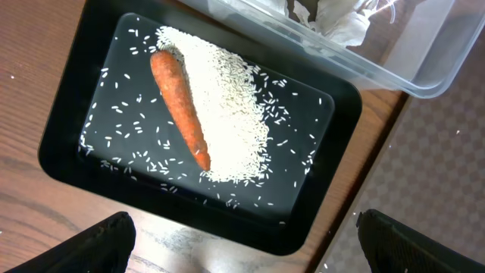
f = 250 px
offset from gripper axis to the carrot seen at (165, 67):
Left: 3 inches and up: 1 inch.
fingertip plane to the carrot:
7 inches.
